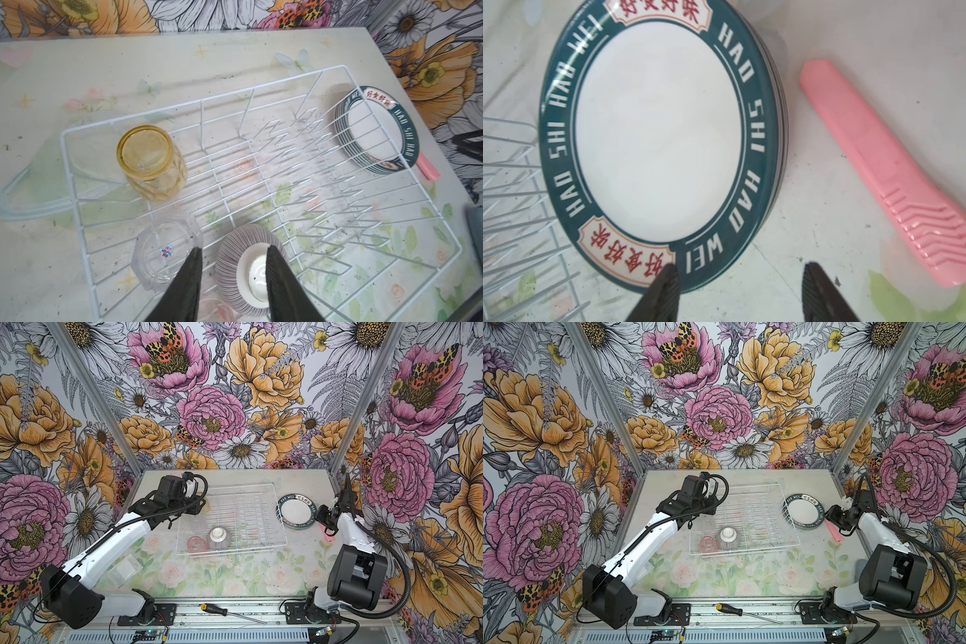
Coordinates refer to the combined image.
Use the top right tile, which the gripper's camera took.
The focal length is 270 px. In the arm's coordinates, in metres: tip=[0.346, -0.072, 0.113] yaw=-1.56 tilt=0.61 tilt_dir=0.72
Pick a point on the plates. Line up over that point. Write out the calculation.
Plates: at (660, 135)
Spot straight below the gripper: (799, 196)
Gap right in the image ≈ -0.103 m
Gap up in the image ≈ 0.040 m
Image right, in the arm's axes = (cos(yaw), sin(yaw)) = (cos(-1.56), sin(-1.56)) = (0.011, -1.000)
Image up, in the arm's axes = (-sin(yaw), cos(yaw)) = (1.000, 0.011)
Move = gap right * image right + gap up * image up = -0.103 * (0.011, -1.000) + 0.040 * (1.000, 0.011) = (0.039, 0.103) m
Goal = tip + move = (0.346, -0.072) + (0.039, 0.103) = (0.385, 0.031) m
Distance to move = sqrt(0.039^2 + 0.103^2) = 0.110 m
Lined up before the move (within 0.02 m)? 0.110 >= 0.02, so no
